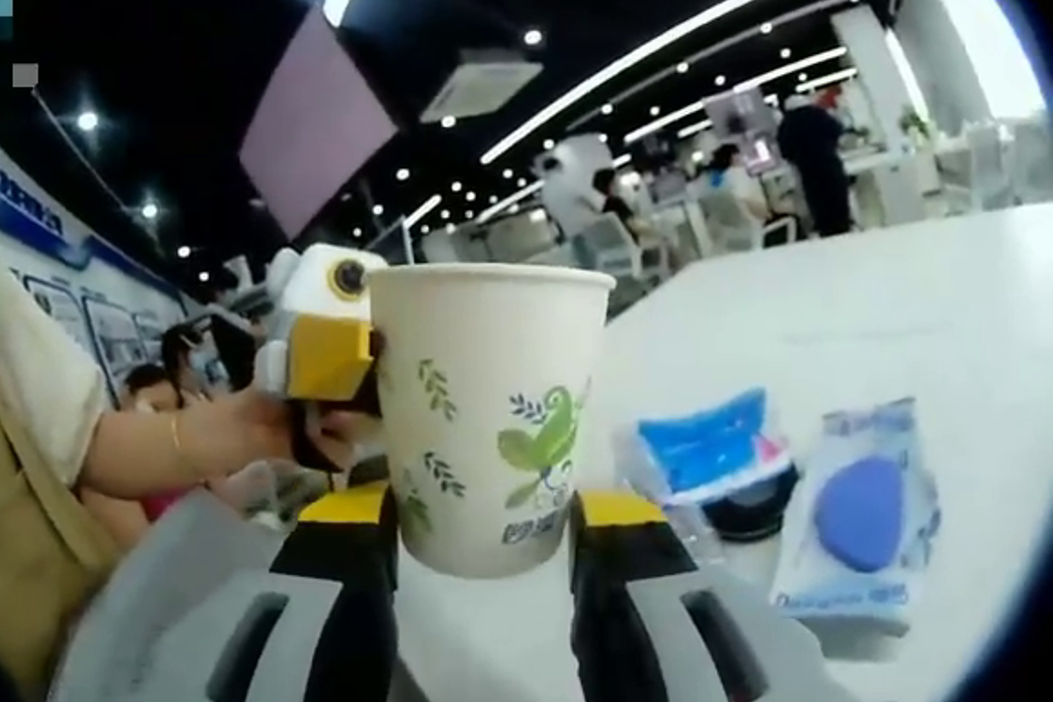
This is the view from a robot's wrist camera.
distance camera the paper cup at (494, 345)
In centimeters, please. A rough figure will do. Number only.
8
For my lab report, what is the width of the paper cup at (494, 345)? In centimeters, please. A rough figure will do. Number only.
5
